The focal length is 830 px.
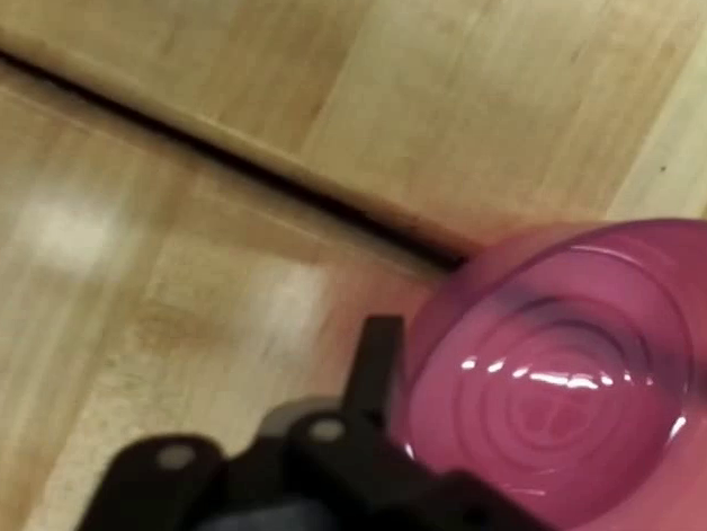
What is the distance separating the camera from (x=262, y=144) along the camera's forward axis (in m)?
0.194

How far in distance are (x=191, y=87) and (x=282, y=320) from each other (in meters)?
0.058

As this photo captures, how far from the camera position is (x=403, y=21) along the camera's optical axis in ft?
0.622

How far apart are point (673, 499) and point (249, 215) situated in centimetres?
14.0

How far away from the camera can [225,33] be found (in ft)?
0.607

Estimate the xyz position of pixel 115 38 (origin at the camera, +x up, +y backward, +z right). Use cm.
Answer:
(4.8, -18.2, -4.9)

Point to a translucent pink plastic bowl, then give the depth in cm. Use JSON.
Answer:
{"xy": [617, 380], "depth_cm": 21.7}

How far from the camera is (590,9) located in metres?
0.195

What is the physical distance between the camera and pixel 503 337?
0.208 meters

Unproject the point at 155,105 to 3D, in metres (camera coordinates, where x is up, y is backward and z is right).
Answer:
(0.035, -0.188, -0.042)

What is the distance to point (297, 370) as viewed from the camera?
0.210 meters

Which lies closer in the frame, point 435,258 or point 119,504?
point 119,504

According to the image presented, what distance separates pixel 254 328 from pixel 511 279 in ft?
0.208

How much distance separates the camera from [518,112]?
0.656ft

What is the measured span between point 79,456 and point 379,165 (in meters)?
0.098

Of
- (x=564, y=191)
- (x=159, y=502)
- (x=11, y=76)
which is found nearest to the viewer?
(x=159, y=502)

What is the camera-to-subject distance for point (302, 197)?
0.667 ft

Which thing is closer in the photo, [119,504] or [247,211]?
[119,504]
